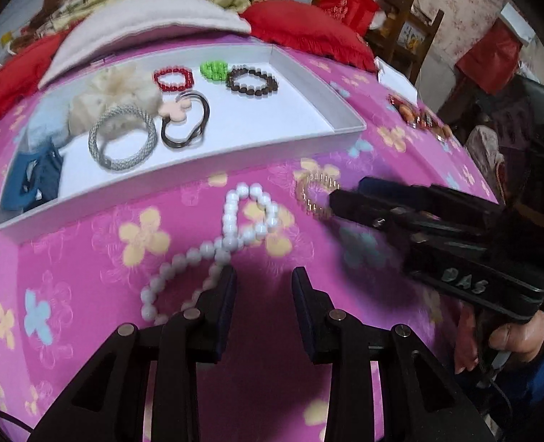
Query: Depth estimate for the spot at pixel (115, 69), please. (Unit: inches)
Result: 6.4 in
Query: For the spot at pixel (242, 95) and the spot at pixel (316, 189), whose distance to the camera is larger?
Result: The spot at pixel (242, 95)
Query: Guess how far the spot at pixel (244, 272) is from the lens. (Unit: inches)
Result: 5.1 in
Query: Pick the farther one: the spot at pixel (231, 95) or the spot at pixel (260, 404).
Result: The spot at pixel (231, 95)
